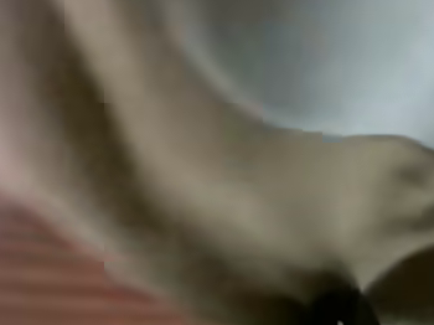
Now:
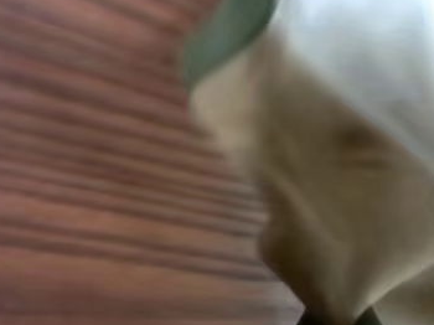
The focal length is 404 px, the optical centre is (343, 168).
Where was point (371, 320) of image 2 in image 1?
on the gripper
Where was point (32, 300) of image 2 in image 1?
out of view
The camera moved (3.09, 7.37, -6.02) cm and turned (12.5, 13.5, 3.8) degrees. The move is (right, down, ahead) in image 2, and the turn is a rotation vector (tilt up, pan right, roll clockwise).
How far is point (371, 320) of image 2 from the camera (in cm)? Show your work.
Same point in image 1: it moves with the camera, so can't triangulate
Depth by eye ≈ 7.6 cm
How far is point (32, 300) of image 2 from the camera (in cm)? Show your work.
Same point in image 1: out of view, so can't triangulate
Depth by eye ≈ 15.7 cm
